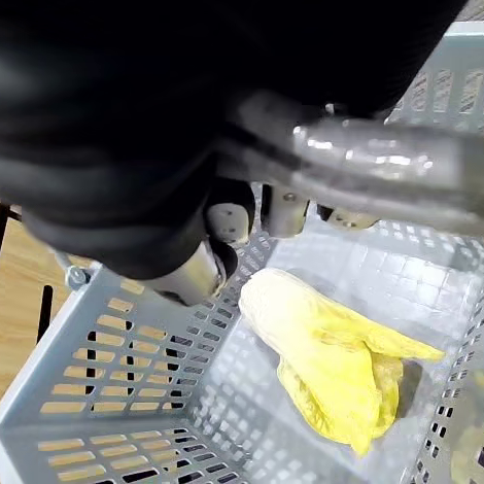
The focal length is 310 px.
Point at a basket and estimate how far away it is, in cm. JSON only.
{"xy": [140, 388], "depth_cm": 29.6}
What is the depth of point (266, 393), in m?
0.309
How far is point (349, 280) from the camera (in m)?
0.320
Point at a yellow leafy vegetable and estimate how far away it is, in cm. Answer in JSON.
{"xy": [325, 370], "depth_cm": 26.7}
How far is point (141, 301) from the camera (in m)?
0.256
